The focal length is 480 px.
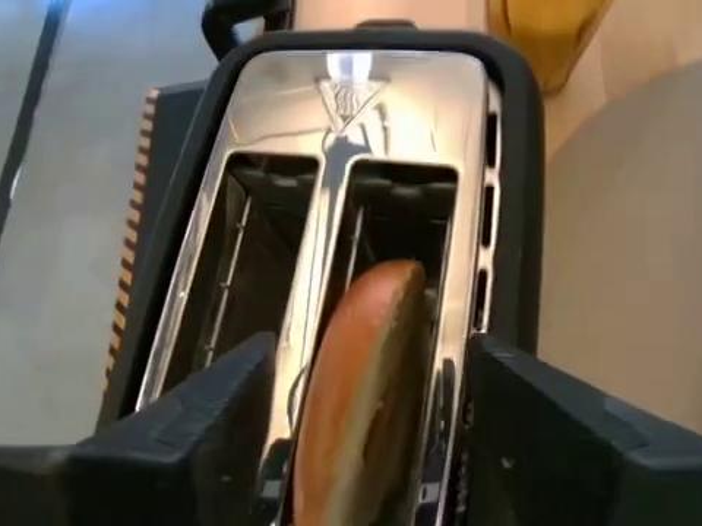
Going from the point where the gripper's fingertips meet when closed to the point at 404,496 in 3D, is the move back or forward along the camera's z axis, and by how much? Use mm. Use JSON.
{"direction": "forward", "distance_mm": 20}

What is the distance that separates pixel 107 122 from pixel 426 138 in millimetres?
1700

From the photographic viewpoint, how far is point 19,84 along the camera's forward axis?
1.692 metres

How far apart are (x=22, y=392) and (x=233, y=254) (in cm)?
147.3

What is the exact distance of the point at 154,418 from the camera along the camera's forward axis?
0.211 ft

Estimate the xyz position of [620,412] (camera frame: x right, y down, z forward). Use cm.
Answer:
(3.9, 2.2, 7.0)

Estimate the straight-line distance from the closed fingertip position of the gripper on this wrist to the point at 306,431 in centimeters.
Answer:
3.1

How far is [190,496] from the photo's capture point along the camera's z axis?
2.28 inches

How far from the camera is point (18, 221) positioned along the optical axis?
1.481 metres

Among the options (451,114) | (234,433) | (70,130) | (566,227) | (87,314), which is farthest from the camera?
(70,130)

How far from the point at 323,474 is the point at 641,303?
0.257 meters

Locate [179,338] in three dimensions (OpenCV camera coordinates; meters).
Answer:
(-0.054, 0.024, 0.145)

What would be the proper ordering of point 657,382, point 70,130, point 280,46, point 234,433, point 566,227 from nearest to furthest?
point 234,433 < point 280,46 < point 657,382 < point 566,227 < point 70,130

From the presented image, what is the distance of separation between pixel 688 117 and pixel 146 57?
68.00 inches

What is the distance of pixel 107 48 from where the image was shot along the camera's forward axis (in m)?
1.678

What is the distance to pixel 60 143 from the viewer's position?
1561 mm

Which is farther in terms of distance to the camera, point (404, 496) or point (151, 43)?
point (151, 43)

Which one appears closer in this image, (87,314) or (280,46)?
(280,46)

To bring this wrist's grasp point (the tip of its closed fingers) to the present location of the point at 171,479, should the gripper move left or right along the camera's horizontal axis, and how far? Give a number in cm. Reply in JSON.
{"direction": "left", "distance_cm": 2.5}

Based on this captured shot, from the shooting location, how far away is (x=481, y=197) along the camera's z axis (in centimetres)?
14.6

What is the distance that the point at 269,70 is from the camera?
174 millimetres

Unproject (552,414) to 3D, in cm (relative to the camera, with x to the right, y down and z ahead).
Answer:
(3.1, 2.3, 7.4)

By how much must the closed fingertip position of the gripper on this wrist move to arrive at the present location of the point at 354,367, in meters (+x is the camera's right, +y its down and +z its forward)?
(-0.003, 0.007, 0.015)

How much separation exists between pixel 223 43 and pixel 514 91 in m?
0.338

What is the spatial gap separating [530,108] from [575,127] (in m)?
0.211

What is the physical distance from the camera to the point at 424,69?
164mm

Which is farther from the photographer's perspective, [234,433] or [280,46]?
[280,46]
